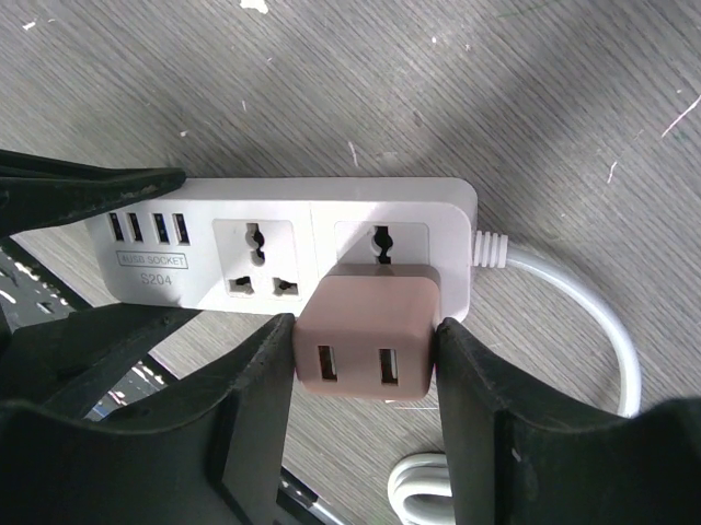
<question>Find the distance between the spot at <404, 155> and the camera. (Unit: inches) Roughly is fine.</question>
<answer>7 in</answer>
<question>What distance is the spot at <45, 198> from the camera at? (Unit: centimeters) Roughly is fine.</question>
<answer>15 cm</answer>
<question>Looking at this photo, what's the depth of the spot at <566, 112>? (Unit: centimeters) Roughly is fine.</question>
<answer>16 cm</answer>
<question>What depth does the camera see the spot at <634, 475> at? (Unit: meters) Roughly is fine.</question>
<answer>0.04 m</answer>
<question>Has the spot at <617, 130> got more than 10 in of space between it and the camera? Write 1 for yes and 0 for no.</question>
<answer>0</answer>
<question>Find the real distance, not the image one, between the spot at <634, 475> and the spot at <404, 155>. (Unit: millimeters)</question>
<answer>156 mm</answer>
